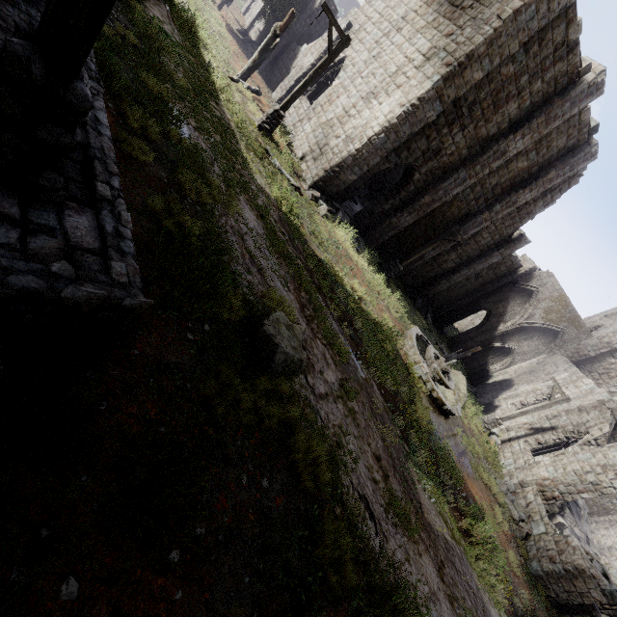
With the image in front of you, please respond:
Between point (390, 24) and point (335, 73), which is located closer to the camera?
point (390, 24)

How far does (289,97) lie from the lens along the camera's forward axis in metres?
12.8

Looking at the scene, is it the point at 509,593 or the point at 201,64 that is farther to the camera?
the point at 201,64

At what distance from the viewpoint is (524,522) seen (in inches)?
503

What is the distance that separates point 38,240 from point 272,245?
574 centimetres

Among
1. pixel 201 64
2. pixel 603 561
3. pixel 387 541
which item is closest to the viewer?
pixel 387 541

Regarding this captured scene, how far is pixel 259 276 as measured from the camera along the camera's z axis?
23.0 feet

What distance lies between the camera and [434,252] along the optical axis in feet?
68.2

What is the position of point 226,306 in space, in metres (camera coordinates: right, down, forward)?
(-1.43, -0.04, 5.35)

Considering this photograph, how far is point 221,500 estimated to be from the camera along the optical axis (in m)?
3.73

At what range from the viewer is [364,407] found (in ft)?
25.2

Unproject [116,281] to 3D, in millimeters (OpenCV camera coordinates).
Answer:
(-2048, -293, 3285)

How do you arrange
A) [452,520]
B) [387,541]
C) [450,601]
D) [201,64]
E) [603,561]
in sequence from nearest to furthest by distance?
1. [387,541]
2. [450,601]
3. [452,520]
4. [201,64]
5. [603,561]

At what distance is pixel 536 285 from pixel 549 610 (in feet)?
72.4

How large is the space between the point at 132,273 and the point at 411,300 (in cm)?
2262

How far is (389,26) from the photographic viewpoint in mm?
15391

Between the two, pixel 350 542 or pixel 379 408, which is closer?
pixel 350 542

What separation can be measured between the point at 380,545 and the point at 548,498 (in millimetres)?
14221

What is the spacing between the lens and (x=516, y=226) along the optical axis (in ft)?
68.5

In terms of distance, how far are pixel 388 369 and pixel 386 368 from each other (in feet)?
0.31

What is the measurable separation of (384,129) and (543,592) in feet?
59.3

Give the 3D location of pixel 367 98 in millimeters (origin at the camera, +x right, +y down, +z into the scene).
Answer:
(2821, -9978, 14680)

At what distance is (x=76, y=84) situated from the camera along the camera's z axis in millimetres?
2594
